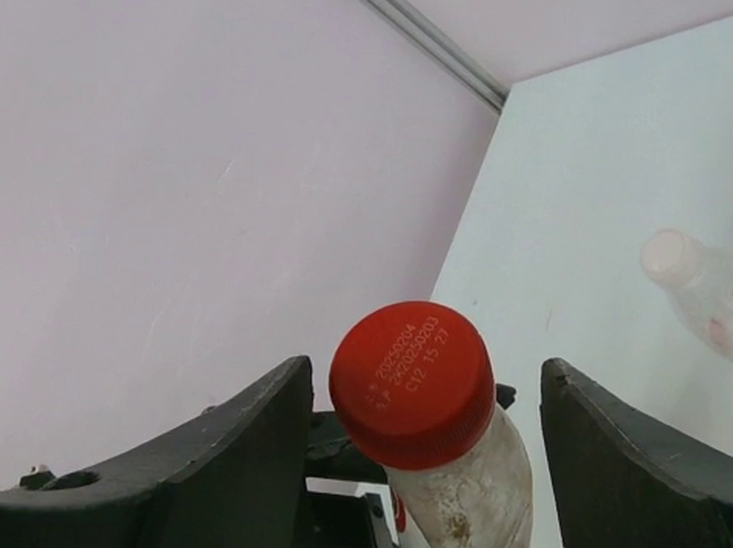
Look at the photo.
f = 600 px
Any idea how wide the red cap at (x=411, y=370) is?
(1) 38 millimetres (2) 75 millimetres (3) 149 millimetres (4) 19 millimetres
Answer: (1)
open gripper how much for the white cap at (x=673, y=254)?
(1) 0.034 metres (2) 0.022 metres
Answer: (1)
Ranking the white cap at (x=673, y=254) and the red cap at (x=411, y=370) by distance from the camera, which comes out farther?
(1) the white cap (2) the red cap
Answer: (1)
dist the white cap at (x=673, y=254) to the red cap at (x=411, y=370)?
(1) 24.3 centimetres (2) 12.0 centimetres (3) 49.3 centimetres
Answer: (1)
